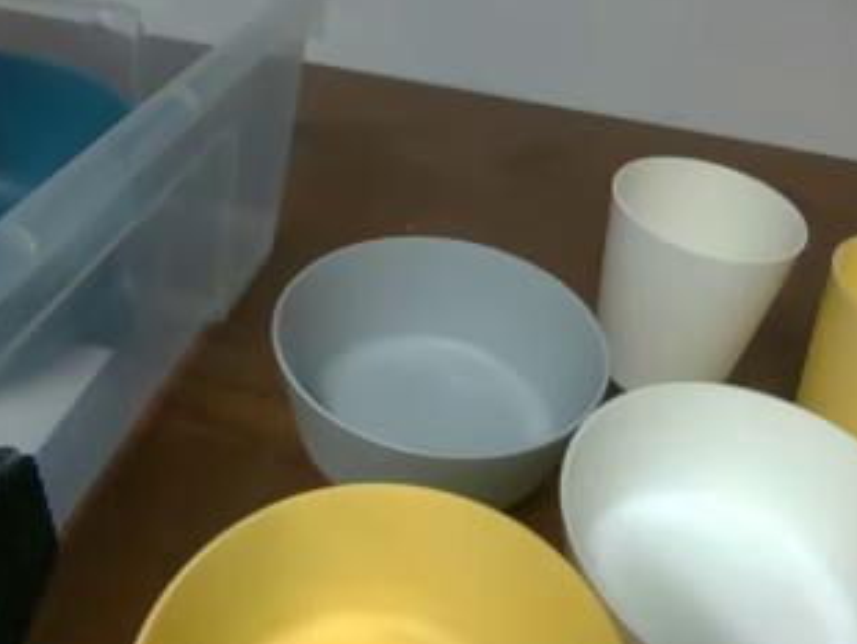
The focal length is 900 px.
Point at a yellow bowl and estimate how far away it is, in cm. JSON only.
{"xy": [377, 598], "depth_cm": 26.2}
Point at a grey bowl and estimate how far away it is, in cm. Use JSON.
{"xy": [438, 344], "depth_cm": 38.0}
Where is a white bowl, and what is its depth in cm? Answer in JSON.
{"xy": [739, 509], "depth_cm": 31.8}
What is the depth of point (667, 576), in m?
0.30
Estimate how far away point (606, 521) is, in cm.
30.9
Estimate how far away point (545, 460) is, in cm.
29.9
